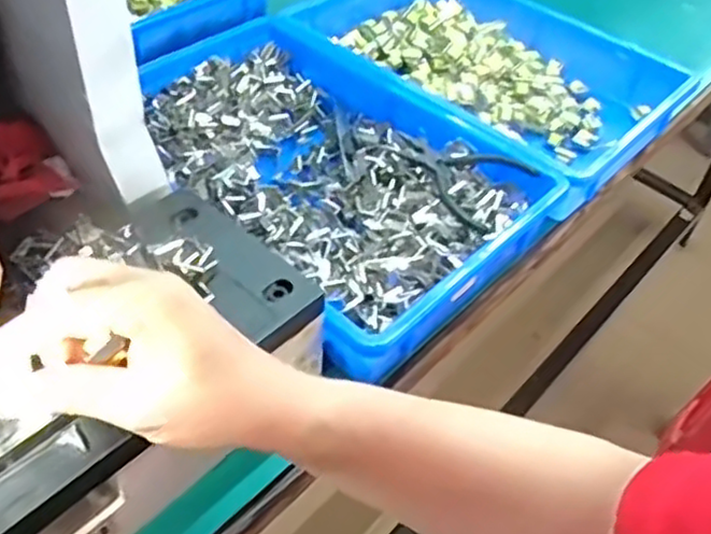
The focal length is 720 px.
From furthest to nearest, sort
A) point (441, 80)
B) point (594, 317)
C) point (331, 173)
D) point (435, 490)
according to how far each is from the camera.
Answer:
point (594, 317) > point (441, 80) > point (331, 173) > point (435, 490)

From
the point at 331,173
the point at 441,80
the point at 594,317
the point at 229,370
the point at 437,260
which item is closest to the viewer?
the point at 229,370

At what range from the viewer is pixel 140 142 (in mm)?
483

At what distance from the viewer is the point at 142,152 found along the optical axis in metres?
0.49

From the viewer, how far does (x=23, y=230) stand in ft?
1.57

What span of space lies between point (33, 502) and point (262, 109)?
16.48 inches

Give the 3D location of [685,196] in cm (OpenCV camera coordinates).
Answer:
(72.0, -15.6, 155.0)

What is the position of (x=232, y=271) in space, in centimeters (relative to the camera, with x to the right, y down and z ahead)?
(-7.5, 0.2, 44.1)

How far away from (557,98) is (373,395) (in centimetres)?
47.8

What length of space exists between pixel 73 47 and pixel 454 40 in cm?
43.1

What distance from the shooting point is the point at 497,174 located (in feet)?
1.95

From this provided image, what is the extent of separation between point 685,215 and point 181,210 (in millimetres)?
1363

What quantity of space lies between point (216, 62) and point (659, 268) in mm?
1251

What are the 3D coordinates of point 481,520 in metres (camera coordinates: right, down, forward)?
(0.061, 0.122, 0.359)

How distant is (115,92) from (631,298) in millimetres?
1393

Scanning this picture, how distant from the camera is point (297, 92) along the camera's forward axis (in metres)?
0.69

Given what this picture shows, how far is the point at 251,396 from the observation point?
0.31m

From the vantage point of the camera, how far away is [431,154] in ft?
1.91

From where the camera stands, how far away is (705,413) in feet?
3.42

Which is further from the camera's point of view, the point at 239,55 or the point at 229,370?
the point at 239,55

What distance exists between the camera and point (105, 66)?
0.44 meters

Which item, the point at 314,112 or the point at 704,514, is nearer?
the point at 704,514

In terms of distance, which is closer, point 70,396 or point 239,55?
point 70,396
